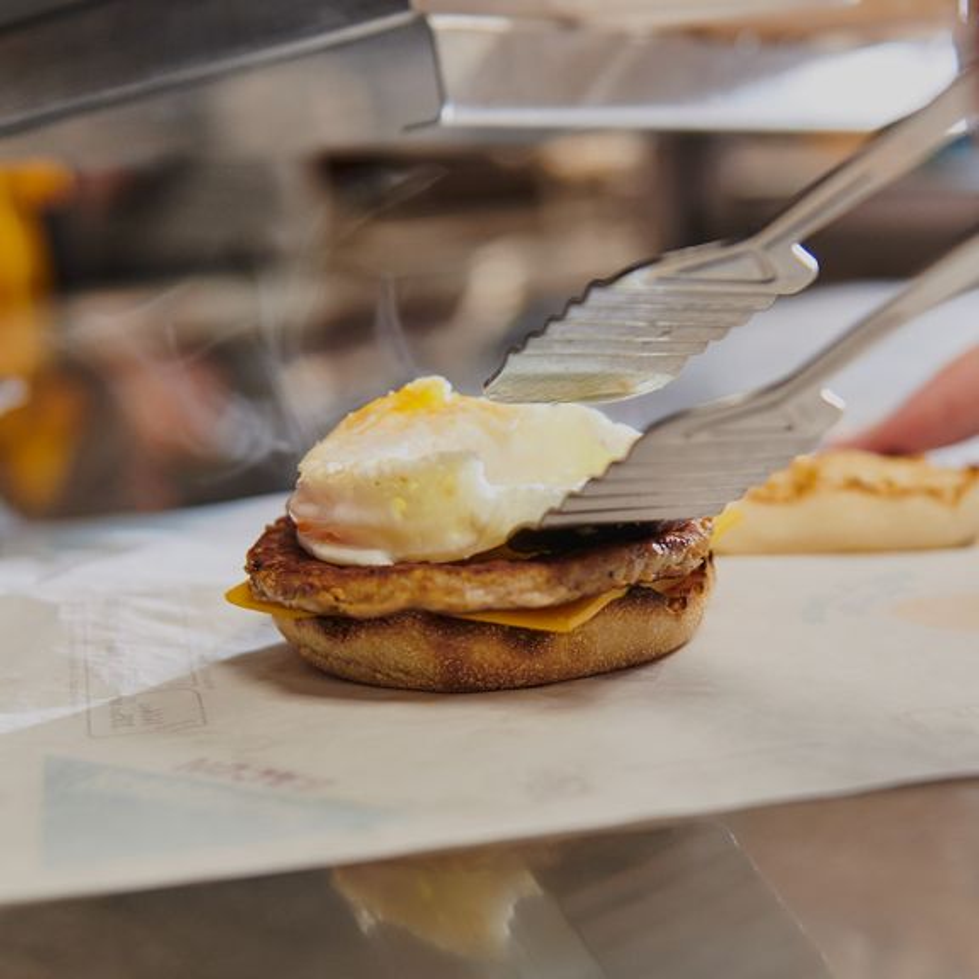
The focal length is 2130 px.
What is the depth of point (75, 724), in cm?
45.0
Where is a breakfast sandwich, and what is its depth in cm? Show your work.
Position in the image: (471, 551)
Edge pixels: (264, 534), (709, 571)
Size in the image = √((709 - 264)² + (571 - 534)²) = 447 px
True size ≈ 9.7 cm
Depth = focal length × true size / size in the image = 2130 × 9.7 / 447 = 46.2 cm
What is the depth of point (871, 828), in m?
0.379
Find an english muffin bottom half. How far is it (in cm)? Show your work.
Position in the image: (492, 609)
Edge pixels: (274, 619), (709, 592)
Size in the image = √((709 - 274)² + (619 - 592)²) = 436 px
True size ≈ 9.4 cm
Depth = focal length × true size / size in the image = 2130 × 9.4 / 436 = 45.9 cm
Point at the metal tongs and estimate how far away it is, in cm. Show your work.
Position in the image: (711, 279)
Edge pixels: (493, 398), (976, 99)
Size in the image = √((976 - 493)² + (398 - 99)²) = 568 px
True size ≈ 10.5 cm
Depth = focal length × true size / size in the image = 2130 × 10.5 / 568 = 39.4 cm
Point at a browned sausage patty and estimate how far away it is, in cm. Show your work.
Position in the image: (475, 575)
Edge pixels: (254, 585), (706, 554)
Size in the image = √((706 - 254)² + (585 - 554)²) = 453 px
True size ≈ 9.7 cm
Depth = focal length × true size / size in the image = 2130 × 9.7 / 453 = 45.6 cm
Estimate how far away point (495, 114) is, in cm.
53.1
